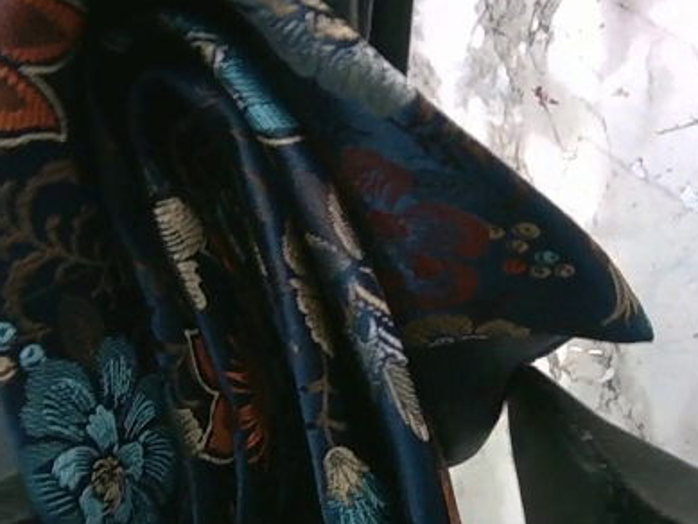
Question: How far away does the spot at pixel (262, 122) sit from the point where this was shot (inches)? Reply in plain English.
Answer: The depth is 3.0 in.

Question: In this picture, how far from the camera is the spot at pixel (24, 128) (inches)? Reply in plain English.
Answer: 2.7 in from the camera.

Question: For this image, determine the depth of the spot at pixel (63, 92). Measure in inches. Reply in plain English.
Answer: About 2.8 in.

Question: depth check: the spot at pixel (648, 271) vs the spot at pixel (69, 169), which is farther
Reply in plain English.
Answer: the spot at pixel (648, 271)

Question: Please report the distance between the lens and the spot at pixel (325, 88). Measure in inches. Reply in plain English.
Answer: Estimated at 2.8 in.

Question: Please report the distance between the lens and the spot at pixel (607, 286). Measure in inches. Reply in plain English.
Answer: Looks like 3.5 in.

